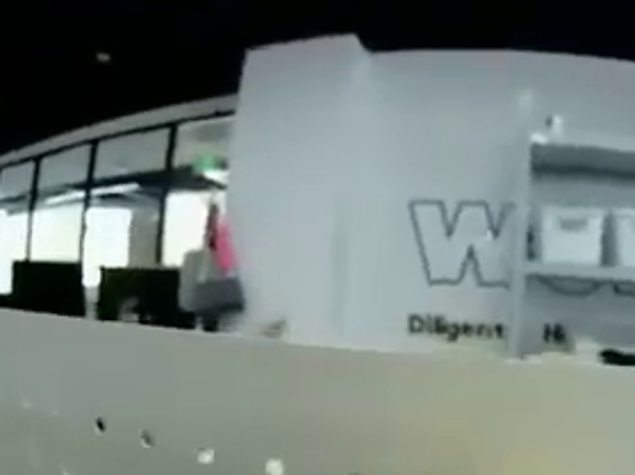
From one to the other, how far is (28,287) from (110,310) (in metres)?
1.05

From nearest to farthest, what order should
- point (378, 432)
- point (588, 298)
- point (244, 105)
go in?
point (378, 432), point (588, 298), point (244, 105)

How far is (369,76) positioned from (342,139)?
0.47 meters

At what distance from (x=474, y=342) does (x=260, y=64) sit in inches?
84.37

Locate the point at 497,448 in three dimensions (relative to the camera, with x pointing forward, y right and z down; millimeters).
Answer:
(109, 45, 54)

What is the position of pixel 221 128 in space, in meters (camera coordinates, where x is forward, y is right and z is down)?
(3.771, -0.789, -0.878)

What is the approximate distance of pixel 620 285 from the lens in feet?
6.84

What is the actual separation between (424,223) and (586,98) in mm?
1187

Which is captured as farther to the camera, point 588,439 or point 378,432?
point 378,432

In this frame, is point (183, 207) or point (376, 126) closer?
point (376, 126)

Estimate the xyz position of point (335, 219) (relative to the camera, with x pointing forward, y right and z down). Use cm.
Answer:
(271.0, 10.0, -10.1)

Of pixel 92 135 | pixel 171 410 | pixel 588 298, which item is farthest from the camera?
pixel 92 135

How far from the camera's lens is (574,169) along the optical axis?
208.9 centimetres

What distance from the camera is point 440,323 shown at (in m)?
2.53

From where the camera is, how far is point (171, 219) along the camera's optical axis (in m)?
3.84

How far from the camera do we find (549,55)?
2458mm

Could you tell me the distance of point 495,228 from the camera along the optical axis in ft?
8.13

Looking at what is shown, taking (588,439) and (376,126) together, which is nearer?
(588,439)

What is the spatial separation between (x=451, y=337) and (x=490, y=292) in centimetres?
32.7

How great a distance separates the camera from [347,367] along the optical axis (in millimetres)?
126

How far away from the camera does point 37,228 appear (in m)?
4.50

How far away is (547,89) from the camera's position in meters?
2.44

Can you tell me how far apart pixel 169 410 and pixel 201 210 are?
145.46 inches
